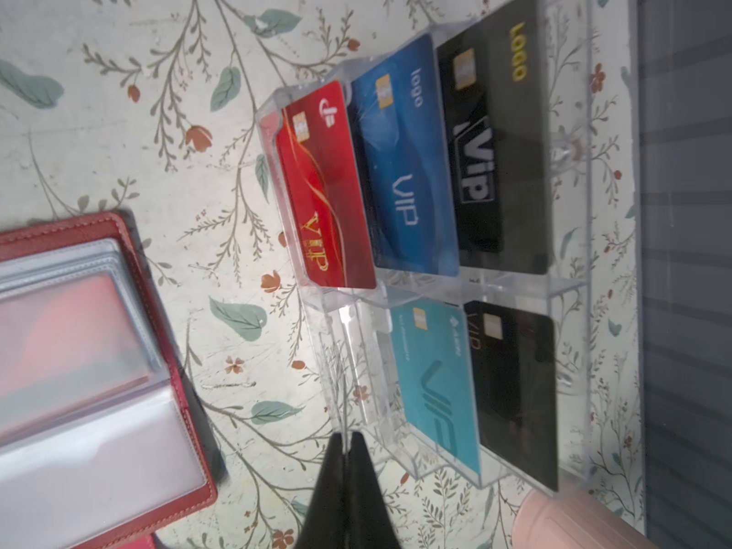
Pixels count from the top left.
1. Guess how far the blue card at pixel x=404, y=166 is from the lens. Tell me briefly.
Depth: 136 mm.
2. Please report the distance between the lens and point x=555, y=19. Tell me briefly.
About 231 mm.
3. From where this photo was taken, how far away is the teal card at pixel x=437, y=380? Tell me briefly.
About 162 mm.
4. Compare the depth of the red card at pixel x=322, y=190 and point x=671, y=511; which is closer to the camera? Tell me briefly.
The red card at pixel x=322, y=190 is closer.
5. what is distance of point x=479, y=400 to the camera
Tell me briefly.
It's roughly 172 mm from the lens.
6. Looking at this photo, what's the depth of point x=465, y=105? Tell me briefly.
126 mm, roughly.
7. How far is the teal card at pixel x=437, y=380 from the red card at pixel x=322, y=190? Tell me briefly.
About 107 mm.
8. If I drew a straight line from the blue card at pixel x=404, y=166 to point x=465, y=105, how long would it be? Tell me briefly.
Just about 31 mm.
